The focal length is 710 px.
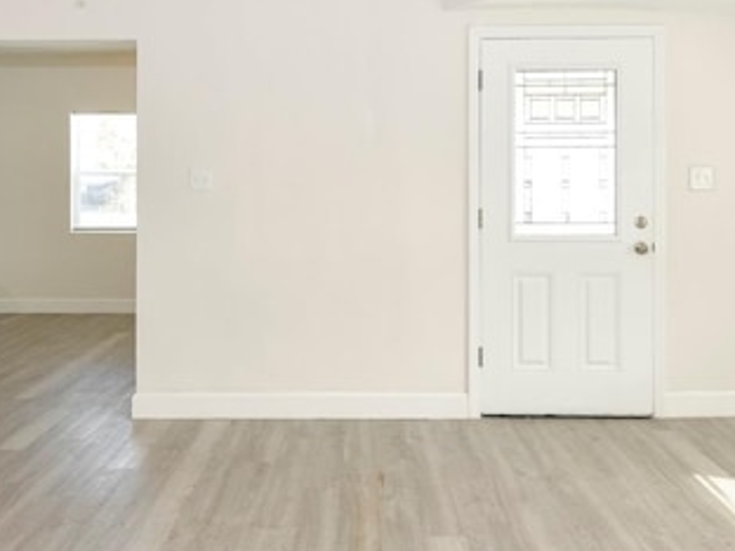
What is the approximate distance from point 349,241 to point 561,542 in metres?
1.84

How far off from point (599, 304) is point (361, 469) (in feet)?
5.29

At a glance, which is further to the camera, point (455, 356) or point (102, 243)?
point (102, 243)

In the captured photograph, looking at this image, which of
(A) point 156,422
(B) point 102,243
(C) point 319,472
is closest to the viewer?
(C) point 319,472

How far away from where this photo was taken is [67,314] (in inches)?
272

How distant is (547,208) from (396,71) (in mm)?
1113

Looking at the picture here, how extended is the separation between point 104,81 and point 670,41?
519 centimetres

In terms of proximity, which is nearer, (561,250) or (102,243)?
(561,250)

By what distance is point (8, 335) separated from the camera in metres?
5.98

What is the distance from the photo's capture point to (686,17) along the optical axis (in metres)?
3.79

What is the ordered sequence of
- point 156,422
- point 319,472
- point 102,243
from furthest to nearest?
point 102,243
point 156,422
point 319,472

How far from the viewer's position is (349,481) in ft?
10.4

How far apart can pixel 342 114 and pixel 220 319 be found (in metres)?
1.30

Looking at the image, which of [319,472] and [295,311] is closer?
[319,472]

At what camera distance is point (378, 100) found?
12.5 ft

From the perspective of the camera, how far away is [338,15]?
374cm

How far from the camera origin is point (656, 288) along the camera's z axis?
3.94 metres

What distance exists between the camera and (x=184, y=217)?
3856mm

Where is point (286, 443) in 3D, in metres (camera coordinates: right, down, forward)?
(-0.40, 0.81, 3.58)

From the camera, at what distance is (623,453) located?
11.5 feet

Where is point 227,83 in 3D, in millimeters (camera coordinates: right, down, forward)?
(-768, -1055, 3770)

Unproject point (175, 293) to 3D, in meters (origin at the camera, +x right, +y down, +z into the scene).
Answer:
(-1.05, 0.09, 3.89)

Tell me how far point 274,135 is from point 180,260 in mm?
857
